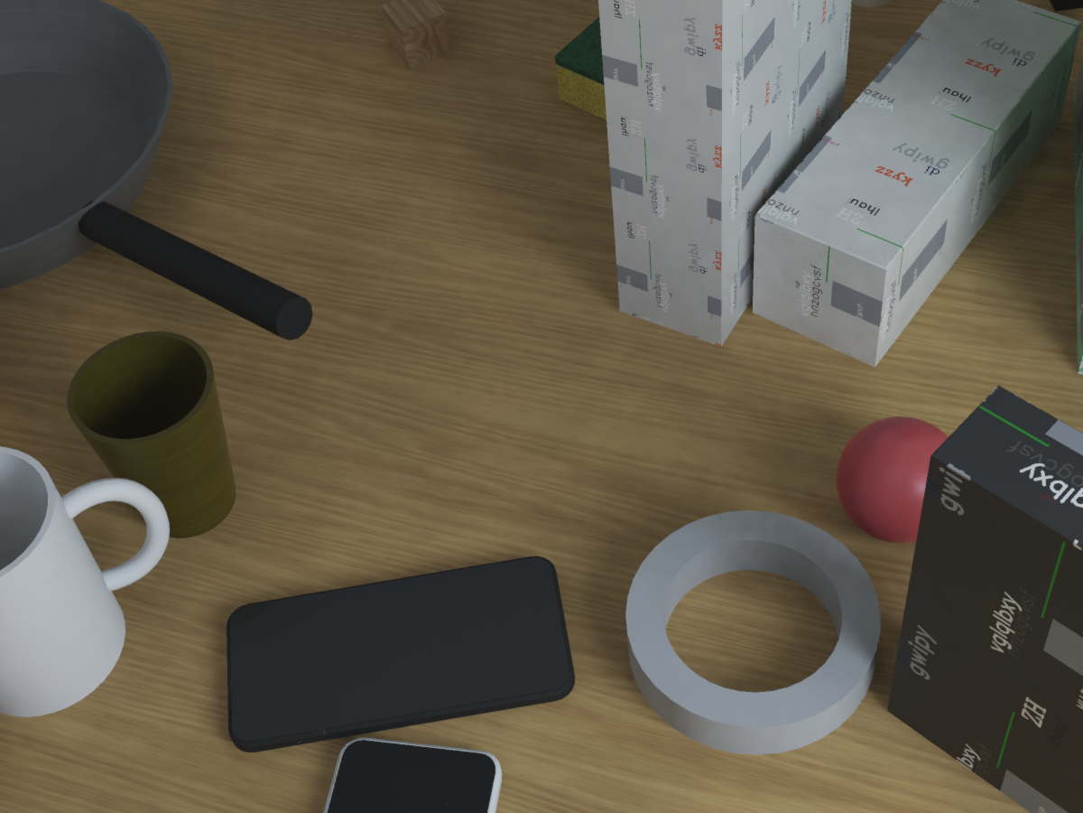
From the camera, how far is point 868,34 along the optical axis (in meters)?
0.955

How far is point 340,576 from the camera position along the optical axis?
2.426 feet

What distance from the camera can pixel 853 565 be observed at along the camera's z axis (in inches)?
27.22

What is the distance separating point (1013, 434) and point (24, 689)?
42.7 centimetres

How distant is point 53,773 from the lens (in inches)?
27.06

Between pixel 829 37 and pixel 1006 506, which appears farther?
pixel 829 37

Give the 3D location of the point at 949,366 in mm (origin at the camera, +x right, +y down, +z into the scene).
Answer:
(202, -20, 788)

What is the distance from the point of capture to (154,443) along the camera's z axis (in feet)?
2.269

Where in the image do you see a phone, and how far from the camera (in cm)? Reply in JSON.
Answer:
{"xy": [396, 654], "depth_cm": 70.1}

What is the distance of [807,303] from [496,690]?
0.827 feet

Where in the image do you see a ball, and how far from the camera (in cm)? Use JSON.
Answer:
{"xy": [887, 476], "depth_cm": 68.7}

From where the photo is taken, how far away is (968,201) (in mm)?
805

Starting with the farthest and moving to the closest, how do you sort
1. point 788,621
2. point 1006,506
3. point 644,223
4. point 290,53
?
point 290,53 > point 644,223 > point 788,621 > point 1006,506

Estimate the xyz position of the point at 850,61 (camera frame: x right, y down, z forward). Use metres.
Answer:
(0.183, -0.204, 0.941)

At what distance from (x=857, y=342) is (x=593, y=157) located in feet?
0.680

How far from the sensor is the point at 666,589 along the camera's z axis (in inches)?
27.23

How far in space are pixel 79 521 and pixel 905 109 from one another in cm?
45.9

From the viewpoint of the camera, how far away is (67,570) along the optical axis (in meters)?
0.665

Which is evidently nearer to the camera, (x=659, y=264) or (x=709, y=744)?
(x=709, y=744)
